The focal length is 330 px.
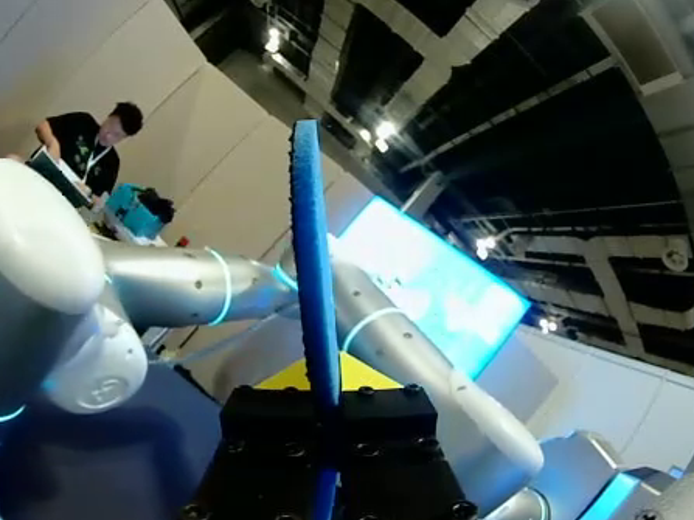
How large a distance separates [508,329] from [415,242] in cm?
64.6

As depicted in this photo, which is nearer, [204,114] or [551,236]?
[204,114]

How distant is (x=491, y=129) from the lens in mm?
4479

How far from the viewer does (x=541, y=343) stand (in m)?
2.622

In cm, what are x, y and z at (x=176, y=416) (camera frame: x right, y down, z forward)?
(-42.9, 41.6, 69.5)

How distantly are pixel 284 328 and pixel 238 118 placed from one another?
156.5 centimetres

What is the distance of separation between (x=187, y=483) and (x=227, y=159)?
6.940ft

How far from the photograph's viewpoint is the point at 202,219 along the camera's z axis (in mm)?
2116

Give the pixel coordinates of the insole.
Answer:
(312, 252)

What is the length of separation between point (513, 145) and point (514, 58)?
1564 millimetres

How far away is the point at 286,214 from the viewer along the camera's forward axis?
7.010 feet

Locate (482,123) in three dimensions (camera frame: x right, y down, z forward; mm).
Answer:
(2138, -2078, 4499)

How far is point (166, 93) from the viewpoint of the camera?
2.130m

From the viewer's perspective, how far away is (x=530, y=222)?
5.633 metres

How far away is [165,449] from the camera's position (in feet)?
1.838

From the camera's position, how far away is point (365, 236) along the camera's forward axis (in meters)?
1.782

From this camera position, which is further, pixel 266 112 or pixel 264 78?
pixel 264 78

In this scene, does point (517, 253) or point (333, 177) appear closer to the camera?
point (333, 177)
